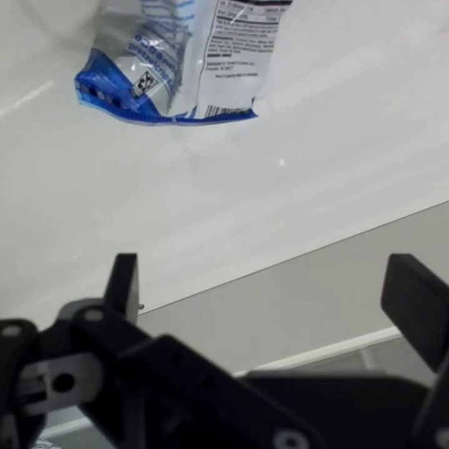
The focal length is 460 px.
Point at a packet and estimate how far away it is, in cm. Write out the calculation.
Location: (189, 59)
Opposite edges: (86, 62), (269, 62)
Size in pixels = 269 - 86 = 183 px
Actual size ~ 10.8 cm
Depth = focal length * actual size / size in pixels = 460 * 10.8 / 183 = 27.1 cm
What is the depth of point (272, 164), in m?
0.373
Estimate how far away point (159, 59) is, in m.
0.254
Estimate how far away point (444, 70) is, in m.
0.319
